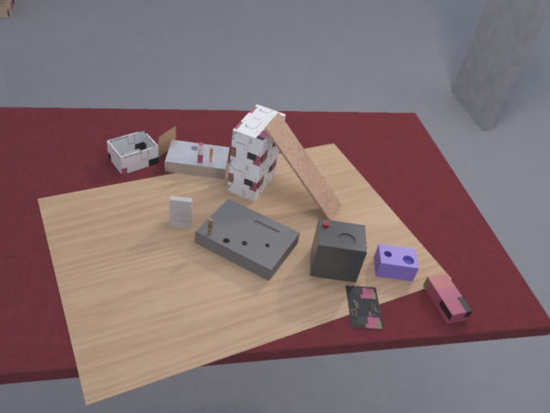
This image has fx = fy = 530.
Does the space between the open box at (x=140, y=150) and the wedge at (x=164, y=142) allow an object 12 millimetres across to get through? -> No
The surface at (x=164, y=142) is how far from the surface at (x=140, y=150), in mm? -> 56 millimetres
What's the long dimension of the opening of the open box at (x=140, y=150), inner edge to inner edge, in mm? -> 76 millimetres
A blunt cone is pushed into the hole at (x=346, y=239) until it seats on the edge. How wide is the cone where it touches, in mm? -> 31 millimetres
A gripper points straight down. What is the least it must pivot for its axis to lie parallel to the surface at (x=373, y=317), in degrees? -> 90°
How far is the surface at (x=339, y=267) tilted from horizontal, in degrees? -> 90°
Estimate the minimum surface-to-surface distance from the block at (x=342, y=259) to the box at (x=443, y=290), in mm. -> 121 millimetres
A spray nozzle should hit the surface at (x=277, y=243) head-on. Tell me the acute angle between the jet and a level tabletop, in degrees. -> 90°
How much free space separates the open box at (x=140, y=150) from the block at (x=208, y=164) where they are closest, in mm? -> 18 millimetres
